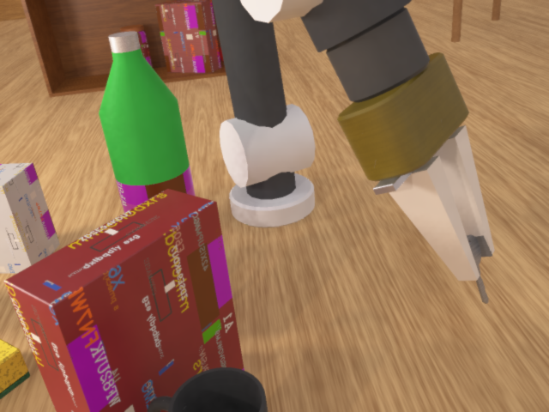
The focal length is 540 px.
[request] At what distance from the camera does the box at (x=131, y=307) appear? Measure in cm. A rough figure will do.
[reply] The depth is 39 centimetres.
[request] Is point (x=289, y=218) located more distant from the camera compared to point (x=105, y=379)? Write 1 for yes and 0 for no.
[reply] 1
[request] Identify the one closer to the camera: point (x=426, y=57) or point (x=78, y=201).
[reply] The closer one is point (x=426, y=57).
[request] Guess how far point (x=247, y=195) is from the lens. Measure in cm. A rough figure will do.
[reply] Around 83 centimetres.
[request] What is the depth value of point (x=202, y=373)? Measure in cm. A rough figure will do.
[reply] 40 centimetres or so.
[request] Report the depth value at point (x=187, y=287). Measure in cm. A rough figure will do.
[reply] The camera is 44 centimetres from point (x=187, y=287).
